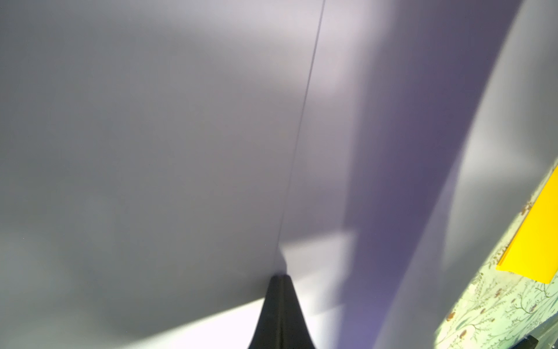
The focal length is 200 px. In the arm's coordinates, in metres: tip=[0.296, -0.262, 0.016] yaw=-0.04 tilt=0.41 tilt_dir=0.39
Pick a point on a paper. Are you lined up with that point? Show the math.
Paper: pixel (151, 151)
Going straight down, the gripper lands at: (278, 284)
Offset right in the picture ≈ -0.043 m
Offset up in the picture ≈ 0.065 m
Picture right, in the arm's axes = (cos(yaw), sin(yaw)) = (cos(-0.04), sin(-0.04)) = (0.999, -0.040)
Picture up, in the arm's axes = (-sin(yaw), cos(yaw)) = (0.040, 0.999)
Move = offset right × picture right + offset up × picture up = -0.043 × (0.999, -0.040) + 0.065 × (0.040, 0.999) = (-0.040, 0.067) m
Goal = tip + move = (0.296, -0.262) + (-0.040, 0.067) = (0.256, -0.195) m
Distance to move = √((-0.040)² + 0.067²) = 0.078 m
Lined up (within 0.02 m)? 0.078 ≥ 0.02, so no
